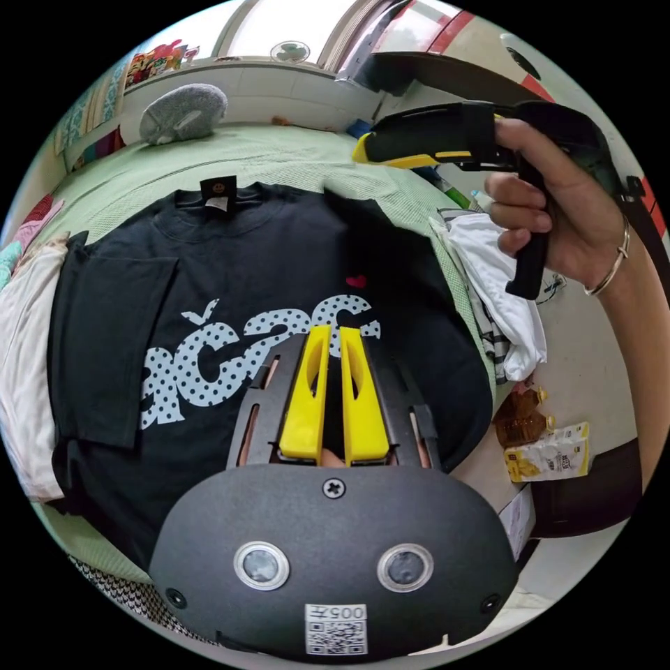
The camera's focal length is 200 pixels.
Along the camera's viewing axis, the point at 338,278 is 0.270 m out.
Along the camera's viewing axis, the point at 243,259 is 0.239 m out.
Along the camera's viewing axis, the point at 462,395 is 0.252 m out.
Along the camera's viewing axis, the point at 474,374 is 0.272 m out.
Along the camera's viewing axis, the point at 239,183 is 0.310 m out.
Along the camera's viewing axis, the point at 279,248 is 0.265 m out.
